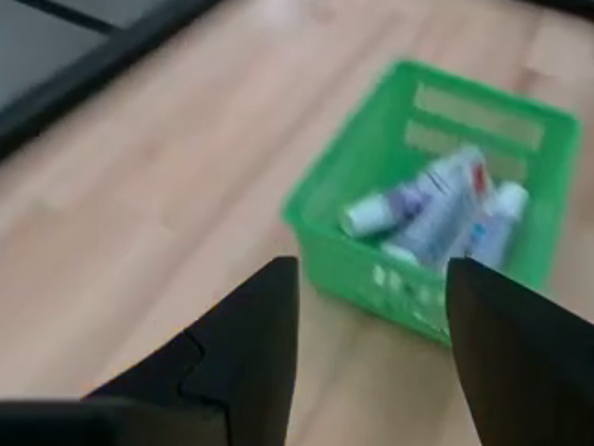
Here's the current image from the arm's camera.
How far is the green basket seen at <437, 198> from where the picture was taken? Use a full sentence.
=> From the lens, the green basket seen at <437, 198> is about 12.4 inches away.
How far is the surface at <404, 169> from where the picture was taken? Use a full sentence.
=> From the lens, the surface at <404, 169> is about 14.3 inches away.
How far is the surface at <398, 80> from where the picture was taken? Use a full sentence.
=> From the lens, the surface at <398, 80> is about 13.7 inches away.
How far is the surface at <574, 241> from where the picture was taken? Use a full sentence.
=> From the lens, the surface at <574, 241> is about 13.2 inches away.
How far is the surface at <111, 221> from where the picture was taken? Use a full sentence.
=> From the lens, the surface at <111, 221> is about 12.8 inches away.
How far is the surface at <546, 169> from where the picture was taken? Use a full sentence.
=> From the lens, the surface at <546, 169> is about 12.7 inches away.
